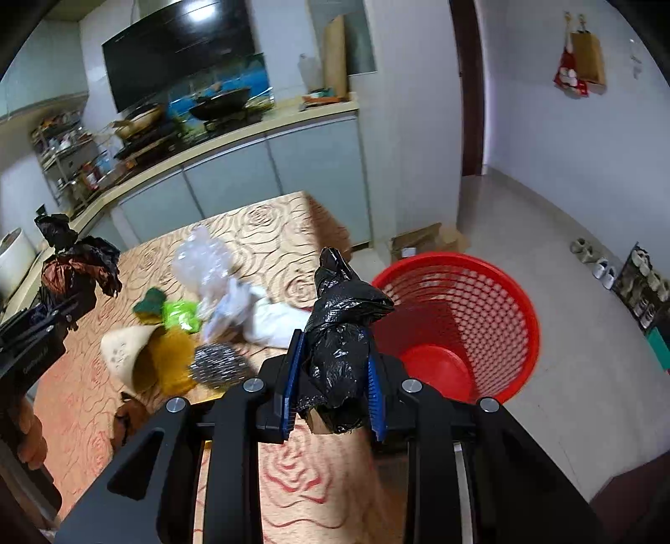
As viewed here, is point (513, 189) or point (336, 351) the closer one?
point (336, 351)

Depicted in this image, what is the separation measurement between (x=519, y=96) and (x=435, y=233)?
146.2 cm

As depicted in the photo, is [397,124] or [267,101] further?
[267,101]

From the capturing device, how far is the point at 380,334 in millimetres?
342

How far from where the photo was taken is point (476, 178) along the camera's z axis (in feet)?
6.149

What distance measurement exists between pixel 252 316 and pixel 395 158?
77.1 cm

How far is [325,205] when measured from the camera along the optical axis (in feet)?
3.770

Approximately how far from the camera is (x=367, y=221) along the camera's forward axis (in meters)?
1.280

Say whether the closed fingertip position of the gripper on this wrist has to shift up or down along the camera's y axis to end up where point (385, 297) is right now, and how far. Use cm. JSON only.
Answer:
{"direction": "up", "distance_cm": 2.5}

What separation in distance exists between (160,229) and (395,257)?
41.38 inches

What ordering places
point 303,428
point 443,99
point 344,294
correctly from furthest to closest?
point 443,99, point 303,428, point 344,294

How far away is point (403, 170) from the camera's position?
84.1cm

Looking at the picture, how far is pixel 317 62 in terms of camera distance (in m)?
1.061

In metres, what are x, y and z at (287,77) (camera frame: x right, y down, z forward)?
(-0.258, -1.123, 1.135)

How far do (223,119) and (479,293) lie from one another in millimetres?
1255

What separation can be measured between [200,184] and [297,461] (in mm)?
1044

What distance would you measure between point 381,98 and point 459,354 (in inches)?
30.24

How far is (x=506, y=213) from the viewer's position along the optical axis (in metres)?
1.461

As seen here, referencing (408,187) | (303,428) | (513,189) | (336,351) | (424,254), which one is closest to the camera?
(336,351)

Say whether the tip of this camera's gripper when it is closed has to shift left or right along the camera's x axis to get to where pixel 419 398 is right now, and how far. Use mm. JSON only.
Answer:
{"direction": "right", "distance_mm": 25}

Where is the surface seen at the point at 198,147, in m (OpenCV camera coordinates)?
(-0.524, -0.494, 0.817)

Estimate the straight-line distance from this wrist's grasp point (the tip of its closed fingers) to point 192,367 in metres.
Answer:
0.154

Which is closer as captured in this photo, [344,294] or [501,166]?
[344,294]

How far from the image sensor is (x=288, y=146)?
92.8 cm

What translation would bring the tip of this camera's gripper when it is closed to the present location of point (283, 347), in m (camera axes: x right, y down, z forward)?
(-0.050, 0.034, 0.115)

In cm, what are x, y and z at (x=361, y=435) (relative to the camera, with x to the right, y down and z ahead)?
(2.2, 12.6, 17.3)

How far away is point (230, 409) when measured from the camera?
62mm
